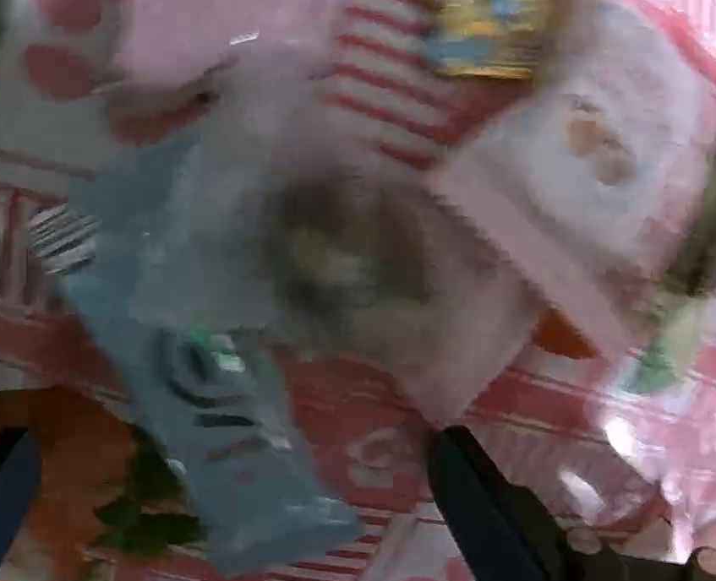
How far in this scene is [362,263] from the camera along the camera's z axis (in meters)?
0.104

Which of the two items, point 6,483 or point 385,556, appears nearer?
point 6,483

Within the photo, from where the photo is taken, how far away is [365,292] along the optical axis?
0.345 ft

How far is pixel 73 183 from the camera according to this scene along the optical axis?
0.291 feet

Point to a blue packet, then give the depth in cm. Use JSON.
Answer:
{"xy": [203, 358], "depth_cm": 10.0}

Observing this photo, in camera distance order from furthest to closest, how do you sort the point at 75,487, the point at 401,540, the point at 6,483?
the point at 401,540, the point at 75,487, the point at 6,483

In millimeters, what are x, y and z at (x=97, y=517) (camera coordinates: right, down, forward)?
(-62, 57, 108)

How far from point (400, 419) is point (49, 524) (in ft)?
0.301

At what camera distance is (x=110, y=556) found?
4.41 inches

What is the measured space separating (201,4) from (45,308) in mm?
70

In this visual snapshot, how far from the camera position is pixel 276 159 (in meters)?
0.097

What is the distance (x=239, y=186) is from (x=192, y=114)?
17 millimetres

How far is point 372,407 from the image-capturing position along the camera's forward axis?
0.116m

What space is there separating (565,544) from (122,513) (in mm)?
99

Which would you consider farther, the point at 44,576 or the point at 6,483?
the point at 44,576

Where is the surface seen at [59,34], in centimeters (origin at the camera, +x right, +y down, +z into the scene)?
(-5.5, -5.1, 8.1)

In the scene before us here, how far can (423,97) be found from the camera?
0.101m

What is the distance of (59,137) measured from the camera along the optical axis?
8.6 centimetres
